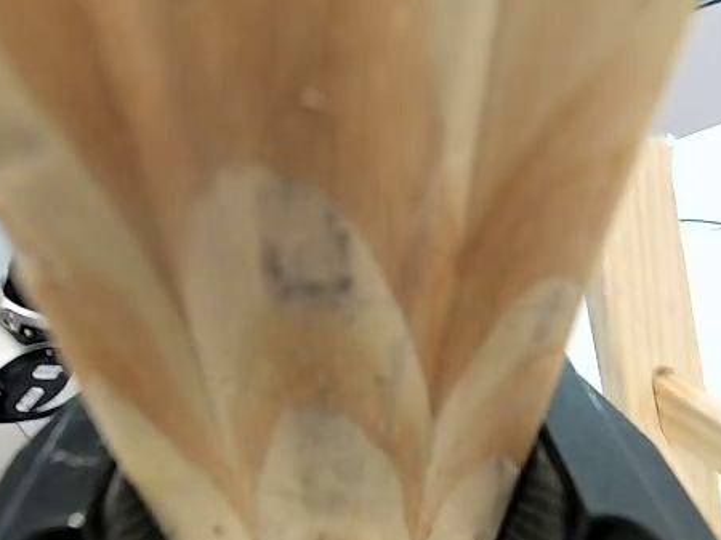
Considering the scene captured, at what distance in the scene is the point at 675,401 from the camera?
202 millimetres

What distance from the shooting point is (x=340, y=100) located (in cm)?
4.5

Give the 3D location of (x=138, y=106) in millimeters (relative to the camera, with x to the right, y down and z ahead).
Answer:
(-20, -15, 44)

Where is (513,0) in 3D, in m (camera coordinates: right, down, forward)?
(0.013, -0.023, 0.043)

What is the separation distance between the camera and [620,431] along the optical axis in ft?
0.204

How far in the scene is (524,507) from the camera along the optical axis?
0.060 m

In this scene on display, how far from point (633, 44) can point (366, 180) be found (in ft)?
0.087

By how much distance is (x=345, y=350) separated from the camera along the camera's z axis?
0.174ft

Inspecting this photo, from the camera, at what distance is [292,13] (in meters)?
0.041

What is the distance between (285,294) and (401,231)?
1.4 centimetres

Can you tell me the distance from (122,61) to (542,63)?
0.038 metres

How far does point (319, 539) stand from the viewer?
2.38 inches

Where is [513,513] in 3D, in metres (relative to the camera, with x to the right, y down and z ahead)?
(0.019, 0.031, 0.062)

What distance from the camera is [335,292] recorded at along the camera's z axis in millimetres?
51

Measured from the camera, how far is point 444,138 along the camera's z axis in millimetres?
46
